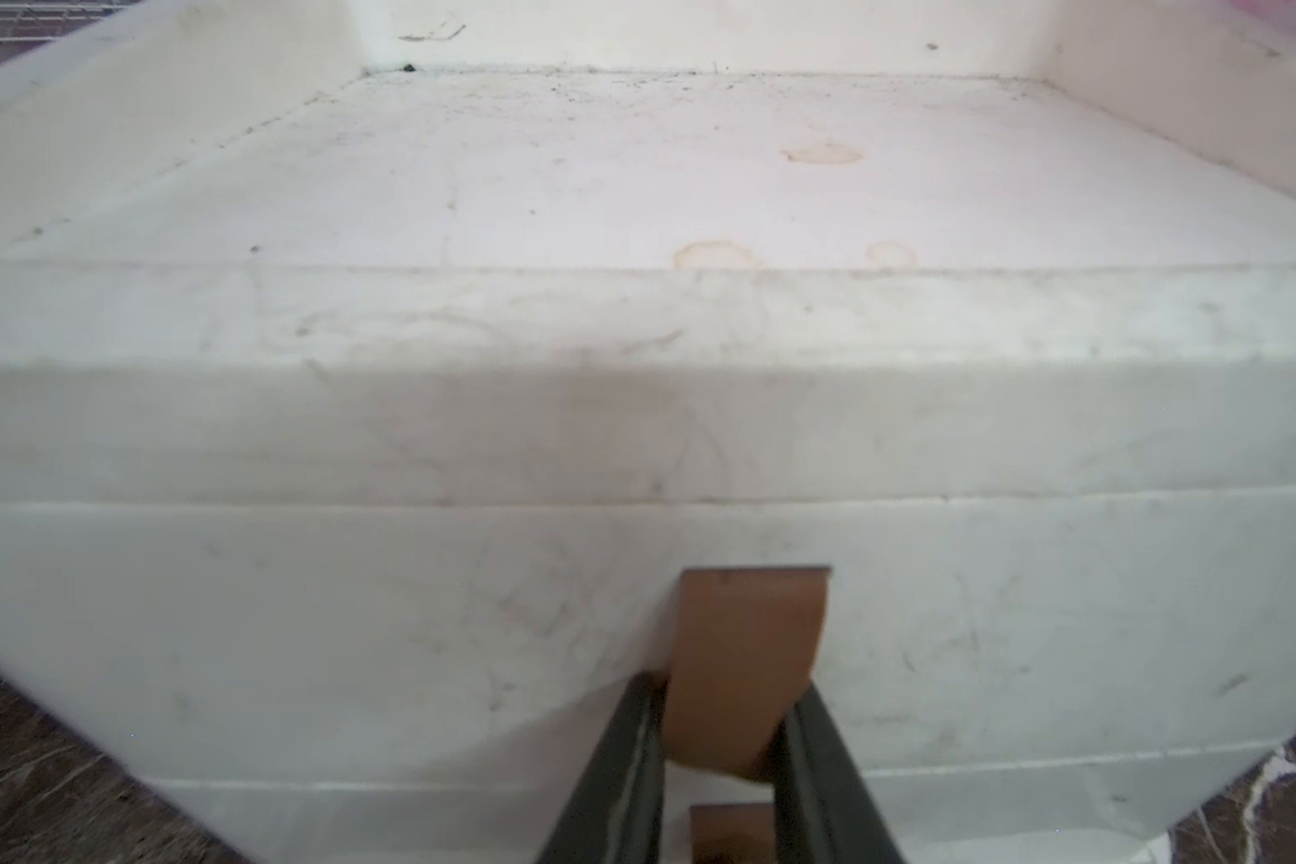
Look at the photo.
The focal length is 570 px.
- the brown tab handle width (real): 1.9 cm
